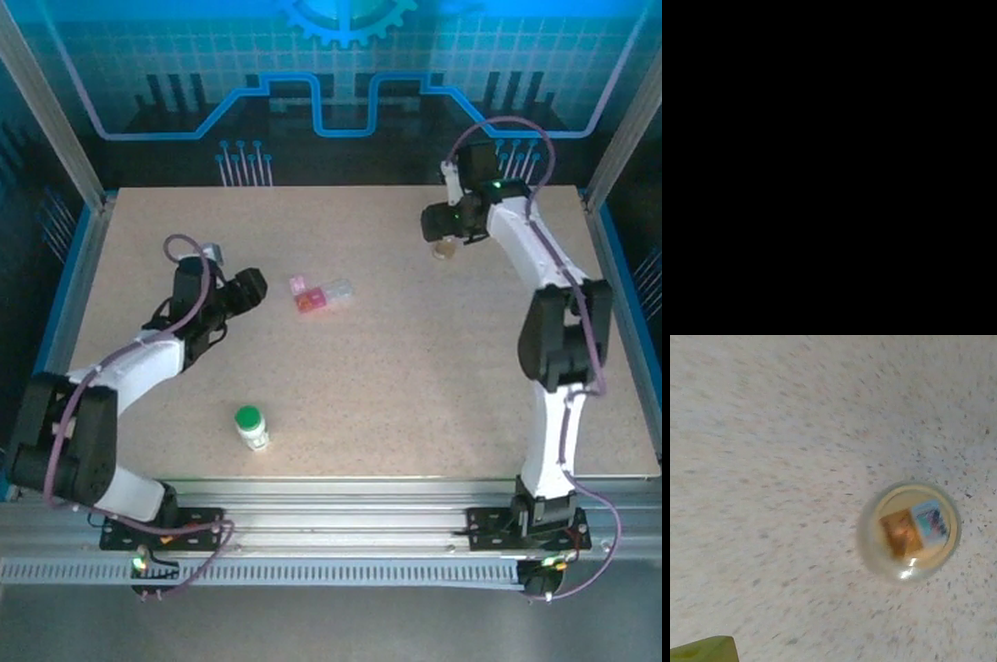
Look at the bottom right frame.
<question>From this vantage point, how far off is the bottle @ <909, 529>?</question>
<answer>24 cm</answer>
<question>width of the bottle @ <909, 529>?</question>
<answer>7 cm</answer>
